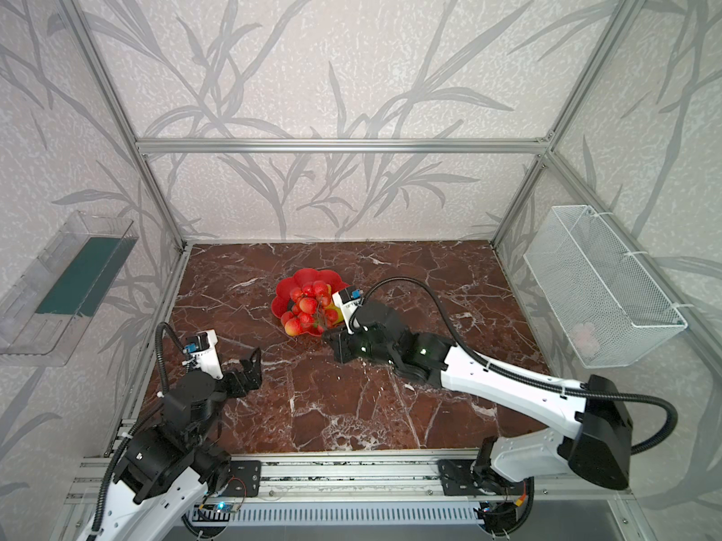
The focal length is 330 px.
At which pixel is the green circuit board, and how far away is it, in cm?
(221, 506), 72.0 cm
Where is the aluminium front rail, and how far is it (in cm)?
(304, 479), 76.8 cm
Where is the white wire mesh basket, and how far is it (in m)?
(594, 305), 0.813 m
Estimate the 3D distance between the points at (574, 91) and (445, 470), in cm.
100.0
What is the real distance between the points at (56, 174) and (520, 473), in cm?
109.3
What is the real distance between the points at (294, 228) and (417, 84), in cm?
61.1
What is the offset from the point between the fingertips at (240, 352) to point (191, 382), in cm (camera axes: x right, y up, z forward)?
-2.6, 0.3, -20.3
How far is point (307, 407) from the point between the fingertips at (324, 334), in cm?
23.9
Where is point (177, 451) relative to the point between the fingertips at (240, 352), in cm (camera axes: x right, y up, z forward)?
-3.8, -9.2, -22.3
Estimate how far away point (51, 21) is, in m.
0.688
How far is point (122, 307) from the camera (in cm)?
94.0
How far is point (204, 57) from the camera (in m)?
0.807
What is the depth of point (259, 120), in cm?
92.5
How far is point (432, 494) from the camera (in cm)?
73.9
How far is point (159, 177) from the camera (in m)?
1.053
